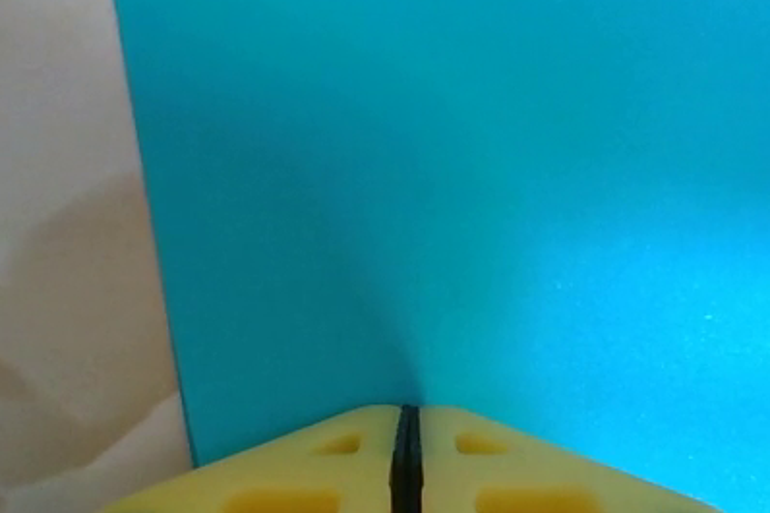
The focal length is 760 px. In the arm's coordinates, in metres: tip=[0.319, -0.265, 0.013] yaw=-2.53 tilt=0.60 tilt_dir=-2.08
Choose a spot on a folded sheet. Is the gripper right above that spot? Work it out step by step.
Folded sheet: at (531, 41)
Going straight down, the gripper lands at: (404, 438)
Error right in the picture ≈ 0.017 m
Error up in the picture ≈ 0.049 m
Picture right, in the arm's axes = (cos(yaw), sin(yaw)) = (cos(-2.53), sin(-2.53)) = (-0.819, -0.574)
Picture up, in the arm's axes = (-sin(yaw), cos(yaw)) = (0.574, -0.819)
Move = error right * picture right + error up * picture up = 0.017 * (-0.819, -0.574) + 0.049 * (0.574, -0.819) = (0.014, -0.050) m
New position = tip + move = (0.319, -0.265) + (0.014, -0.050) = (0.333, -0.315) m
Length of the move = sqrt(0.014^2 + (-0.050)^2) = 0.052 m
Lined up (within 0.02 m)? 0.052 >= 0.02, so no
